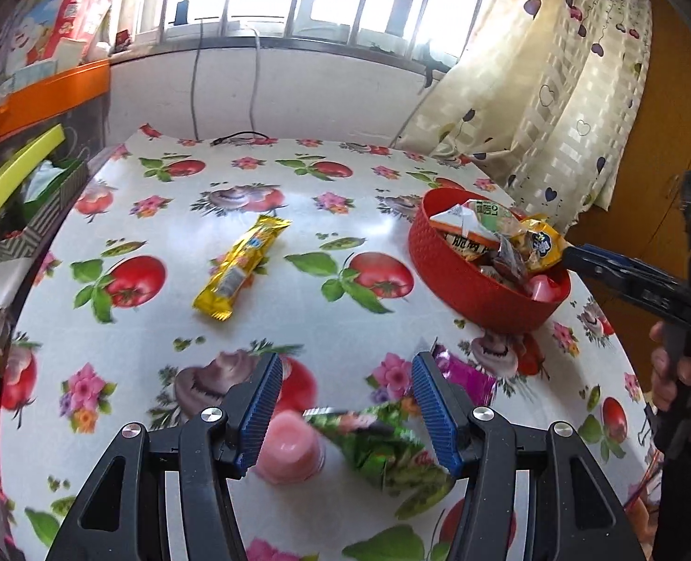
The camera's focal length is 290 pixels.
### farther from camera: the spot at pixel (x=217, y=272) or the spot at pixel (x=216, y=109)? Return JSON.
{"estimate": "spot at pixel (x=216, y=109)"}

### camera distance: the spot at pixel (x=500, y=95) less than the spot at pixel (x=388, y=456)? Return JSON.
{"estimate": false}

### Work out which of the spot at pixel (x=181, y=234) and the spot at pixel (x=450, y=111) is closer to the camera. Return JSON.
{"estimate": "spot at pixel (x=181, y=234)"}

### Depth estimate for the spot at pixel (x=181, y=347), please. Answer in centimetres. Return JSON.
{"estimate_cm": 18.6}

